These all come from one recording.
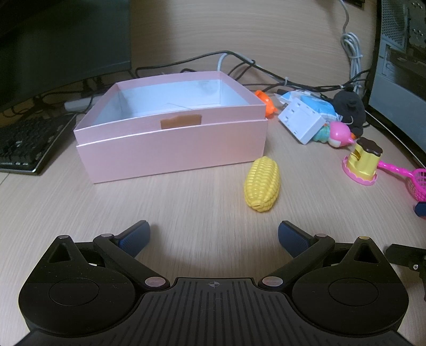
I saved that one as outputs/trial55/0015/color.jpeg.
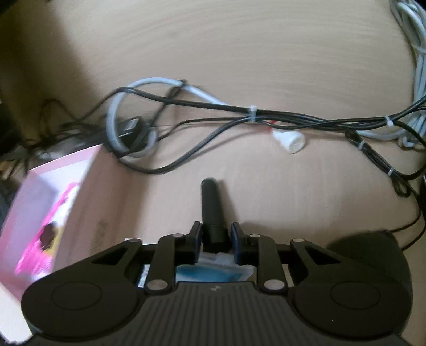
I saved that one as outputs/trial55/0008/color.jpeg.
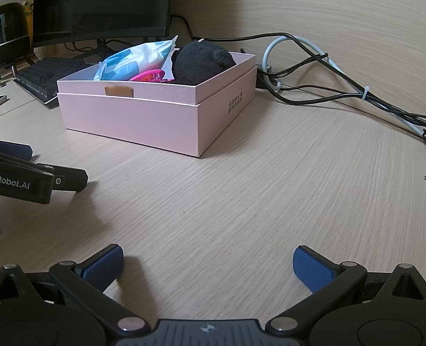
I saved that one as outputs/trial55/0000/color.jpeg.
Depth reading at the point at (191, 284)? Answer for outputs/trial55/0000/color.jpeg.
Around 138 mm.
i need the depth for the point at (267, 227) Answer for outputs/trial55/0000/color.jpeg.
Around 175 mm.
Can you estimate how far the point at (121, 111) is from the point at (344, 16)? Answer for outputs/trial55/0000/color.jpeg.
Around 362 mm.
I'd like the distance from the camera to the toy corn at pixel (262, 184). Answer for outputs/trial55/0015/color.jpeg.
Around 155 mm.
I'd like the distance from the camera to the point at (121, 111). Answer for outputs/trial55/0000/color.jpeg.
Around 247 mm.
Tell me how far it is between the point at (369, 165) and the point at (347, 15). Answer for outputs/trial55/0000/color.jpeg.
Around 255 mm.
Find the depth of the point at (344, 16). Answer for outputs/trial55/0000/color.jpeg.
Around 318 mm.
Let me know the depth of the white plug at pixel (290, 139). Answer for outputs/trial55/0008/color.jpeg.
Around 195 mm.
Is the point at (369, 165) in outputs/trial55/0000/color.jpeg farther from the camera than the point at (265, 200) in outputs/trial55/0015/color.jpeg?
Yes.
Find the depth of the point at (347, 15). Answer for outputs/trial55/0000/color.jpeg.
Around 314 mm.
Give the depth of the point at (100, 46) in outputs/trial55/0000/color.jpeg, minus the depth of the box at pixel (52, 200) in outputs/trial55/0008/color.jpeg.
373 mm.
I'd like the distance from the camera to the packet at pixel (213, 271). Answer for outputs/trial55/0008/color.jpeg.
Around 129 mm.
